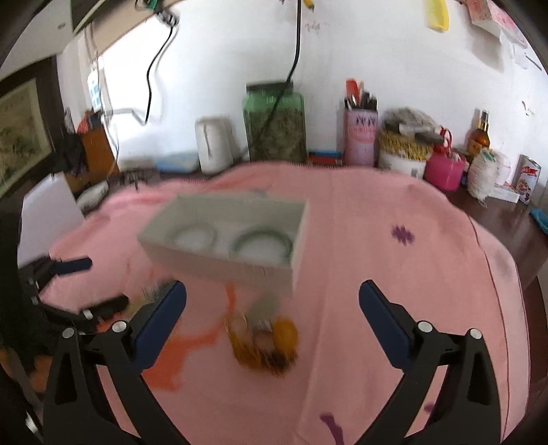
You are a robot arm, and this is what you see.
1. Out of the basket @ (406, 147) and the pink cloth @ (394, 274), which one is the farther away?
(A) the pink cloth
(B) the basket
B
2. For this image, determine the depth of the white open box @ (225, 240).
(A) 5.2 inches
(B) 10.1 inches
B
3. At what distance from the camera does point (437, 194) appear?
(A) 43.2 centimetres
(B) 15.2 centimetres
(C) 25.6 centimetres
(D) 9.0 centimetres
C
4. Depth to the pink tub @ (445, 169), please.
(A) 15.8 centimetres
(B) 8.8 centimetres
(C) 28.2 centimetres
C
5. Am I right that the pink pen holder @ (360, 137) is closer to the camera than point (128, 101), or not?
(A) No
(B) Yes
B
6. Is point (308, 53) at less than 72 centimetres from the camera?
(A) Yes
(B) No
A
